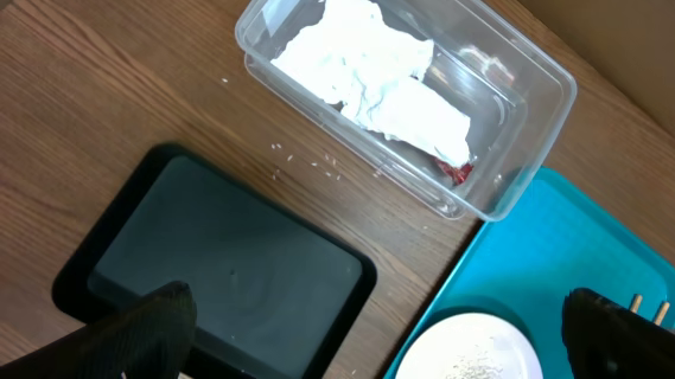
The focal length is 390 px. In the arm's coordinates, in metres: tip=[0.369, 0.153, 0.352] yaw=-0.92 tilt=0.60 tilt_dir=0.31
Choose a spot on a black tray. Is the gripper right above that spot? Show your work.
Black tray: pixel (188, 229)
Going straight down, the gripper lands at: (311, 226)
Offset right in the picture ≈ -0.132 m
Offset up in the picture ≈ -0.002 m
Picture right, in the arm's axes = (cos(yaw), sin(yaw)) = (cos(-0.92), sin(-0.92)) = (0.606, -0.796)
Picture up, in the arm's axes = (-sin(yaw), cos(yaw)) = (0.796, 0.606)
Move = offset right · picture right + offset up · picture up = -0.132 · (0.606, -0.796) + (-0.002) · (0.796, 0.606) = (-0.082, 0.104) m
New position = tip + move = (0.369, 0.153) + (-0.082, 0.104) = (0.287, 0.257) m
Length of the move = √((-0.082)² + 0.104²) = 0.132 m
Lined up (within 0.02 m)? 0.132 ≥ 0.02, so no
